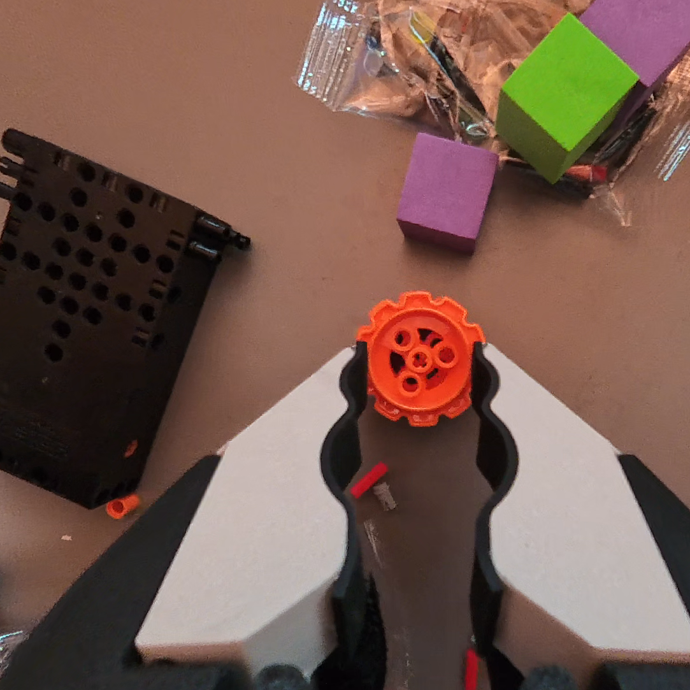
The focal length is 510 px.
the spot at (230, 524) depth value: 8.0 cm
distance the spot at (230, 524) to the spot at (154, 307): 10.9 cm
lens-to-spot at (630, 353) distance: 16.2 cm
distance from the spot at (336, 614) to the spot at (160, 237): 13.6 cm
distance from camera to the spot at (209, 362): 19.6 cm
the spot at (166, 576) vs the spot at (160, 237) farther: the spot at (160, 237)
more distant of the spot at (336, 614) / the spot at (154, 307): the spot at (154, 307)
